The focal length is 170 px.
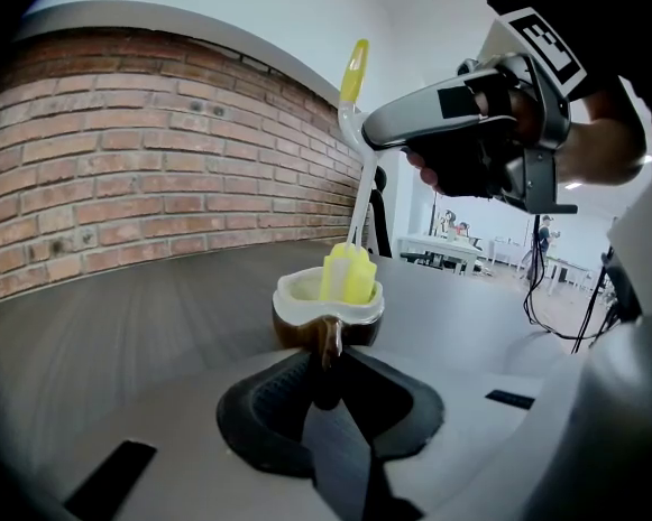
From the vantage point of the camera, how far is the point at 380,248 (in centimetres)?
76.8

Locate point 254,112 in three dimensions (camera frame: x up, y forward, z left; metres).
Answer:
(0.509, 0.444, 0.245)

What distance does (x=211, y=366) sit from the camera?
115 mm

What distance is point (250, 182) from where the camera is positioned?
51.6 cm

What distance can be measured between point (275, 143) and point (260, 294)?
1.891 ft

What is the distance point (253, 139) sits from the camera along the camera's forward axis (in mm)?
476

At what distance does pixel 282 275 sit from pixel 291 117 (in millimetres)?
651

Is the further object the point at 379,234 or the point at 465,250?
the point at 465,250

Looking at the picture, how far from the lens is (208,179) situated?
409mm

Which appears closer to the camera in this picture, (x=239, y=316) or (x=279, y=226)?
(x=239, y=316)

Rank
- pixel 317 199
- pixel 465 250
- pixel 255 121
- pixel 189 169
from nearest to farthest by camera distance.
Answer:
pixel 189 169 → pixel 255 121 → pixel 317 199 → pixel 465 250

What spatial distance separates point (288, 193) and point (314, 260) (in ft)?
1.178

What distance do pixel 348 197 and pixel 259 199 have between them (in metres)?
0.589

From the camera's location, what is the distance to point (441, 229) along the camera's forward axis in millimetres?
2512

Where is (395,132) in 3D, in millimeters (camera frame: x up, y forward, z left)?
(80, 86, -43)

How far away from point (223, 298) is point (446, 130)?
0.991ft

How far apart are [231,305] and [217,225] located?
0.367 m

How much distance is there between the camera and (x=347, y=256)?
12.7 centimetres

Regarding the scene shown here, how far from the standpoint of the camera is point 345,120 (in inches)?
3.97

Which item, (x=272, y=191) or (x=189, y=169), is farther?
(x=272, y=191)

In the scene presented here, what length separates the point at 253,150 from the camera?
0.489 metres

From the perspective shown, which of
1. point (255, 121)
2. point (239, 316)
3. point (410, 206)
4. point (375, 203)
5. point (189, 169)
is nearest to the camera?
point (239, 316)

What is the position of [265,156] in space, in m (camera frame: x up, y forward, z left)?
(0.374, 0.530, 0.216)
